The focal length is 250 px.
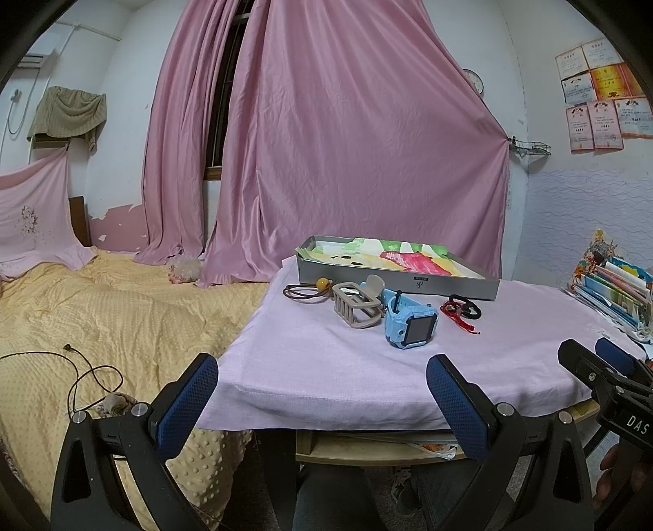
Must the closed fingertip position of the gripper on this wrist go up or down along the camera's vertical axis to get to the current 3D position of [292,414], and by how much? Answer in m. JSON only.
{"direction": "down", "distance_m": 0.063}

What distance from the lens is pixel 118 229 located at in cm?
148.7

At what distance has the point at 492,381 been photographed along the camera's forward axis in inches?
6.95

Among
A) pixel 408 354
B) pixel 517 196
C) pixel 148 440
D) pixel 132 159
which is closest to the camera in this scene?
pixel 148 440

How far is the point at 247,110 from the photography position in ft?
3.31

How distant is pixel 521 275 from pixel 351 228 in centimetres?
113.9

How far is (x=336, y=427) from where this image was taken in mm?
174

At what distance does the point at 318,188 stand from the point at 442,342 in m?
1.03

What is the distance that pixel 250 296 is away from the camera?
86.2 centimetres

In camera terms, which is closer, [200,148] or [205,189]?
[200,148]

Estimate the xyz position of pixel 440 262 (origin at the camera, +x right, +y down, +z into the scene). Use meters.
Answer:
(0.274, -0.051, 0.539)

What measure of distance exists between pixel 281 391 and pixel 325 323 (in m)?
0.10

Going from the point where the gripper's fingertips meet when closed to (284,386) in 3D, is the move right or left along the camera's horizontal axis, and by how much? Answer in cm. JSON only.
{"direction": "left", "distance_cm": 2.8}

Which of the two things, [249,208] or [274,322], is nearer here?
[274,322]

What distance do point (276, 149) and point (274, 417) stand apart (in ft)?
3.79

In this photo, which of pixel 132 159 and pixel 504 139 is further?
pixel 132 159

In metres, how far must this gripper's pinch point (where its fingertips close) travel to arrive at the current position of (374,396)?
0.07

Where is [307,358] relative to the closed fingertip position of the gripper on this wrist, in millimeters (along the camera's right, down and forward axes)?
(-13, 27, 75)

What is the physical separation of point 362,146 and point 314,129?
0.25 meters

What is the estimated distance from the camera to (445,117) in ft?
3.22

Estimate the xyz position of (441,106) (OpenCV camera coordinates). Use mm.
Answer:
(621, -933, 961)

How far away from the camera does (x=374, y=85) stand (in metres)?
0.98

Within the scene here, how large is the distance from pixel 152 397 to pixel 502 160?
1756 mm

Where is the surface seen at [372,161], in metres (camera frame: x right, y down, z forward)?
(0.240, -0.596, 1.102)

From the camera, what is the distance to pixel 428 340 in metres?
0.24

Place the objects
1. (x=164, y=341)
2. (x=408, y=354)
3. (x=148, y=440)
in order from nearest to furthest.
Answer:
(x=148, y=440)
(x=408, y=354)
(x=164, y=341)

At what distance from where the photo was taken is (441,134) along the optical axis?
1024 millimetres
